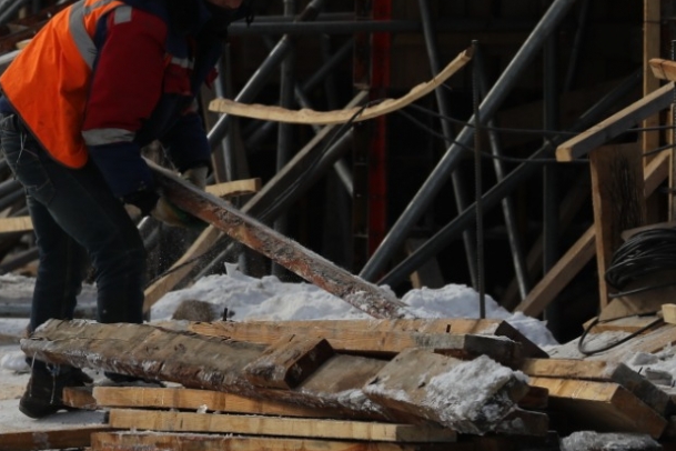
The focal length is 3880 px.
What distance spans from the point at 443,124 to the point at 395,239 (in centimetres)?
245

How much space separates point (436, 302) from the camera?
1745 cm

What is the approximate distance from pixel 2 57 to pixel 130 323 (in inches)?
322

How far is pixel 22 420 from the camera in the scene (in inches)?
545

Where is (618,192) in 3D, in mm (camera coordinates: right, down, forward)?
(1268, -148, 17575)

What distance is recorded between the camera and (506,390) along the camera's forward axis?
10018 millimetres

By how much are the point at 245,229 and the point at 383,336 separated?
191 cm

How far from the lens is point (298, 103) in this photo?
25274 millimetres

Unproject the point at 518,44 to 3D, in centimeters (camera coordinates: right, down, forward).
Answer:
(111, -111, 2382)

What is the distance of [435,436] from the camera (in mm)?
10438

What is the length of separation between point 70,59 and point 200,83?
927mm

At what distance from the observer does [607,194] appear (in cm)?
1750

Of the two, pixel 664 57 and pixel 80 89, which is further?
pixel 664 57

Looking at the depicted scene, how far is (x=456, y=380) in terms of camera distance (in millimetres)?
10123

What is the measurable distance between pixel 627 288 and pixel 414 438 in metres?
5.89

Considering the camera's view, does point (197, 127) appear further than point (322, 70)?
No

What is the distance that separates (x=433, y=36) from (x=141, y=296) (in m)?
8.71

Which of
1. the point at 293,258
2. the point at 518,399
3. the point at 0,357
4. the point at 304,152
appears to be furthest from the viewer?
the point at 304,152

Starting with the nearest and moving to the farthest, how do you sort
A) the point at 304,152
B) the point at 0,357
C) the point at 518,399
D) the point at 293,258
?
the point at 518,399
the point at 293,258
the point at 0,357
the point at 304,152

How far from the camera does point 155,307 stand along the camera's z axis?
18149 mm

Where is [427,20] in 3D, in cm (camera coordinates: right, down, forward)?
(52, -118, 2238)

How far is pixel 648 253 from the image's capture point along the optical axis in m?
16.0

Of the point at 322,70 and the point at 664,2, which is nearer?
the point at 664,2
